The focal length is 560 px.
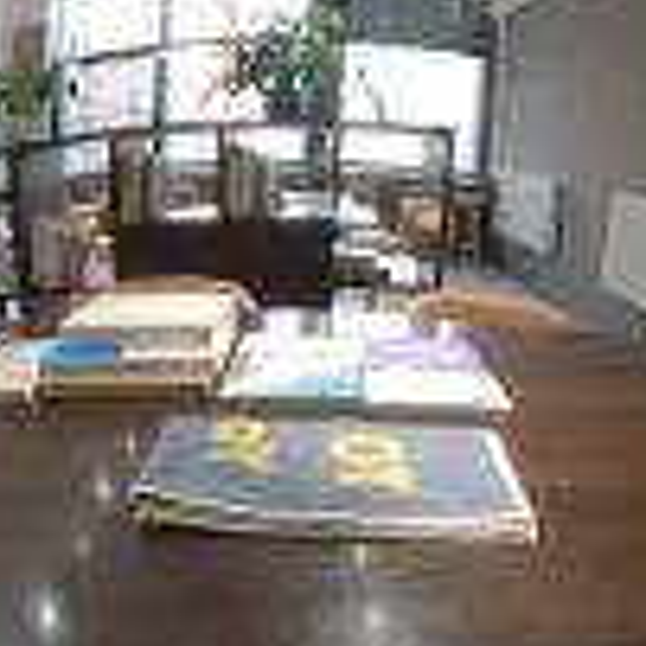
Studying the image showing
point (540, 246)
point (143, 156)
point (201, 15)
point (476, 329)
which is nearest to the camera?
point (476, 329)

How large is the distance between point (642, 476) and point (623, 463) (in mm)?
31

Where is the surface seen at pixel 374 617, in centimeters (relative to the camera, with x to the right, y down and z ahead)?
(3.8, 20.8, 36.0)

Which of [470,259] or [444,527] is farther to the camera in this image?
[470,259]

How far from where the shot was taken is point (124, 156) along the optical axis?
1.783m

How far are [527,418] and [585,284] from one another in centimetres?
377.1

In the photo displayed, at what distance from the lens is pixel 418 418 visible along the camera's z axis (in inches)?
26.21

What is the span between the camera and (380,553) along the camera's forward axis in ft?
1.411

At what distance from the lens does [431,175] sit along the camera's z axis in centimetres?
200.3

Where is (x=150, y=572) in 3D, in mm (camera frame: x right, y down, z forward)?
(-139, 190, 395)

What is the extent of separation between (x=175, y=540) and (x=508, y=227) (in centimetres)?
557.5

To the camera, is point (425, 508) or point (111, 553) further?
point (425, 508)

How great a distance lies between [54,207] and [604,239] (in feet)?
11.431

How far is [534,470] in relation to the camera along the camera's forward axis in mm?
564

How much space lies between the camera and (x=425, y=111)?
593.2cm

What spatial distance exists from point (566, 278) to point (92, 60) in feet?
17.974

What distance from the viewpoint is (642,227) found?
3030 millimetres

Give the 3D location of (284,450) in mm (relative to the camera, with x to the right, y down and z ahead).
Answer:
(-39, 127, 551)

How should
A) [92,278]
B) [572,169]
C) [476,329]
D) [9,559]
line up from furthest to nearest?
1. [572,169]
2. [92,278]
3. [476,329]
4. [9,559]

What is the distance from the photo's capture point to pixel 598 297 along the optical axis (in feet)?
12.493

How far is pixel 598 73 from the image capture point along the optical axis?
140.58 inches

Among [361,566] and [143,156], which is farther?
[143,156]

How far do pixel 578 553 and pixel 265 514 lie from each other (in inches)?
11.13
